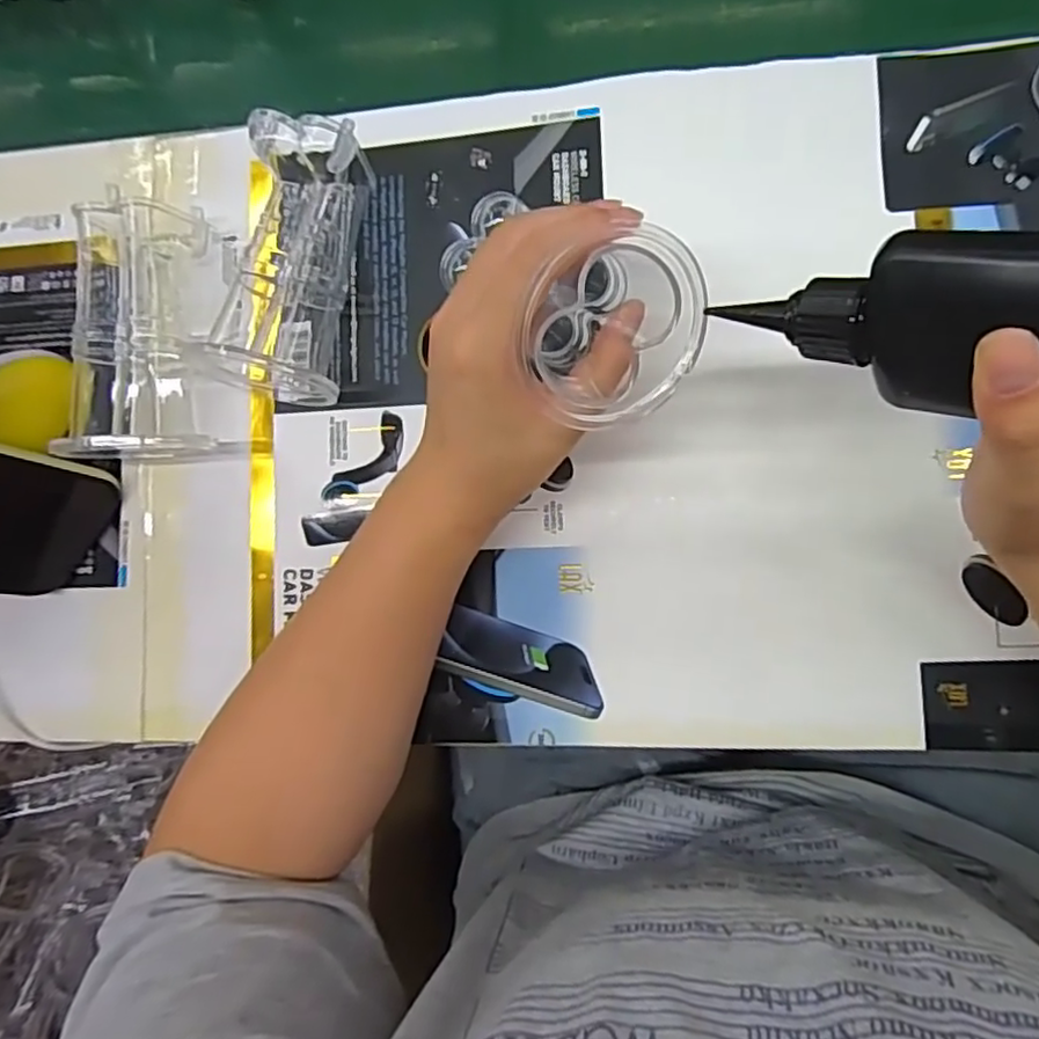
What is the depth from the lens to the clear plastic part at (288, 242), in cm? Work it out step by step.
Opposite edges: (318, 117), (273, 400)
True size across the line of sight ≈ 14.5 cm
Size in pixels = √((318 - 273)² + (400 - 117)²) = 287 px
Focal length ≈ 710 px
Depth = focal length × true size / size in pixels = 710 × 14.5 / 287 = 35.9 cm
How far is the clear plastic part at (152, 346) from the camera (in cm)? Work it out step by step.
Opposite edges: (152, 200), (152, 460)
True size across the line of sight ≈ 13.4 cm
Size in pixels = 460 - 200 = 260 px
Depth = focal length × true size / size in pixels = 710 × 13.4 / 260 = 36.6 cm
